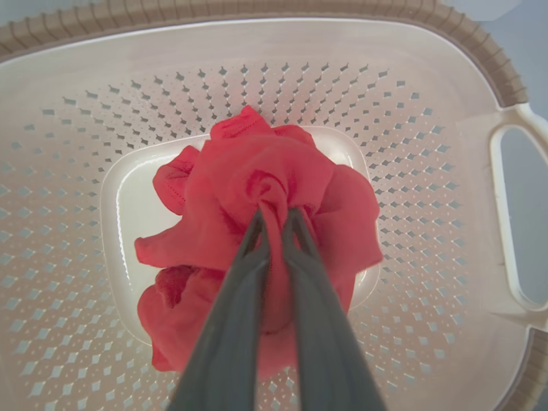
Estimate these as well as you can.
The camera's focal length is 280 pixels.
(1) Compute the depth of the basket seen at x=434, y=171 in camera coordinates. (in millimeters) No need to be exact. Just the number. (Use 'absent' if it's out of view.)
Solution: 219
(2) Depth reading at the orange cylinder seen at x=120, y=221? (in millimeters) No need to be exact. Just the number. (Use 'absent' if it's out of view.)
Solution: absent
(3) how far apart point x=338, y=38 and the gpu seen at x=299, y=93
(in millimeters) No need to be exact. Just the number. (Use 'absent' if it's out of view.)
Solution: absent
